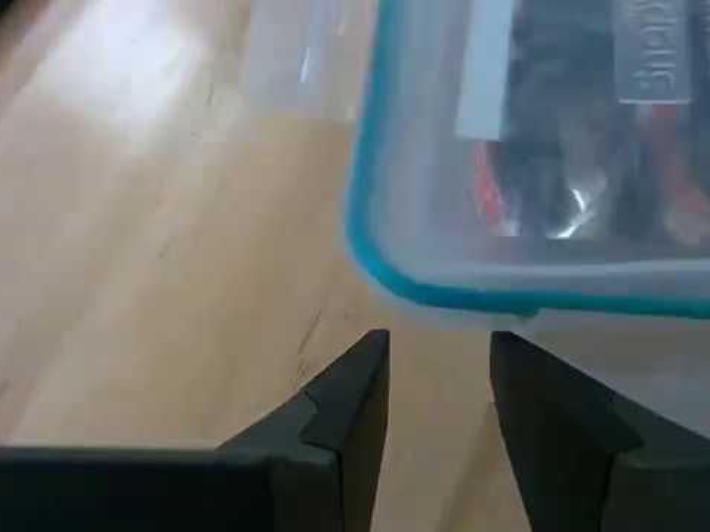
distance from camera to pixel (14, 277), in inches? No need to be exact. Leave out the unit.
10

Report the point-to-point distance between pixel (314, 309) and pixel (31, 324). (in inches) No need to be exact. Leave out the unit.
5

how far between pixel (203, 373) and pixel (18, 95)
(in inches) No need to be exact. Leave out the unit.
8

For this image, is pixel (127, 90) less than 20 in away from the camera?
yes

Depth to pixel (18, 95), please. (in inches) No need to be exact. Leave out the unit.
11

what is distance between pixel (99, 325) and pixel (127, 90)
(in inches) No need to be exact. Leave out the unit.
5

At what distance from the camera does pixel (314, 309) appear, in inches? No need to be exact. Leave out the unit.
8

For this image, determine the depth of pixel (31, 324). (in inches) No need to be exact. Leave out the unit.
9

